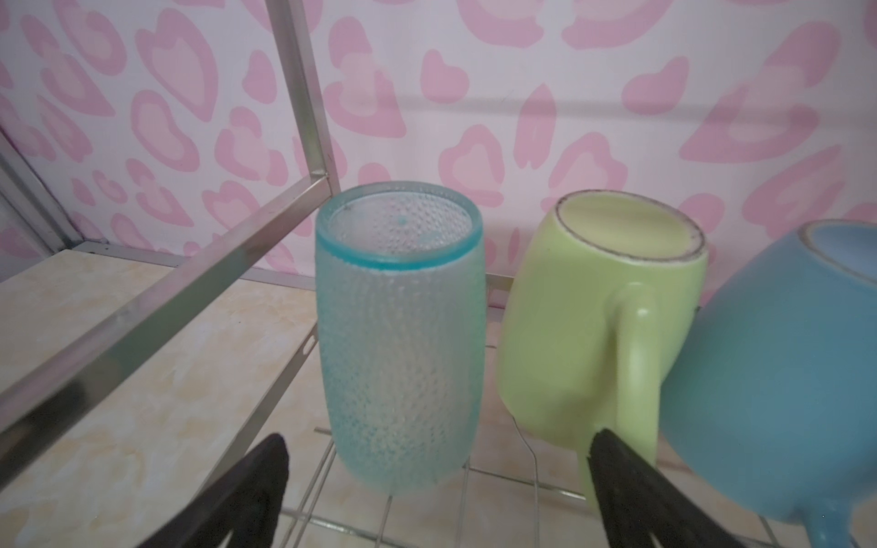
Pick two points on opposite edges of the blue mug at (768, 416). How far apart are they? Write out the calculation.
Physical size: about 10.8 cm
Opposite edges: (768, 246), (768, 518)
Size in the image = 518 - 246 = 272 px
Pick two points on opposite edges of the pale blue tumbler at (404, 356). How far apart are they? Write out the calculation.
Physical size: about 12.8 cm
Opposite edges: (395, 181), (411, 489)
Size in the image = sqrt((411 - 395)^2 + (489 - 181)^2) = 308 px
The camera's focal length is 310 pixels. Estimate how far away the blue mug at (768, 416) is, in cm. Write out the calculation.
Distance = focal length * physical size / size in the image = 310 * 10.8 / 272 = 12.3 cm
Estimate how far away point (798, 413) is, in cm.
11.3
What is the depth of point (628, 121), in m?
0.218
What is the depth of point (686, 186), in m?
0.232
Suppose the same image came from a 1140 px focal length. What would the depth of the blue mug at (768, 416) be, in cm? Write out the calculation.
Distance = focal length * physical size / size in the image = 1140 * 10.8 / 272 = 45.3 cm
